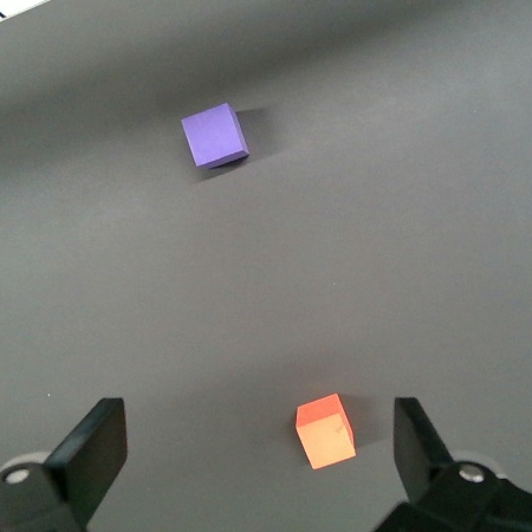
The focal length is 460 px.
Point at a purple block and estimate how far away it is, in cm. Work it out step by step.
Pixel: (213, 131)
Opposite edges: (205, 110), (224, 163)
Size in the image = sqrt((224 - 205)**2 + (163 - 110)**2) = 56 px
Actual size ~ 6.8 cm
Distance from the camera = focal length * actual size / size in the image = 460 * 6.8 / 56 = 55.9 cm
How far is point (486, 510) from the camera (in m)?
0.093
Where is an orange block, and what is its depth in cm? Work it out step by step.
Pixel: (323, 428)
Opposite edges: (314, 401), (335, 462)
Size in the image = sqrt((335 - 314)**2 + (462 - 401)**2) = 65 px
Actual size ~ 8.3 cm
Distance from the camera = focal length * actual size / size in the image = 460 * 8.3 / 65 = 58.7 cm
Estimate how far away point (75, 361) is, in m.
0.671
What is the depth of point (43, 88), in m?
0.626
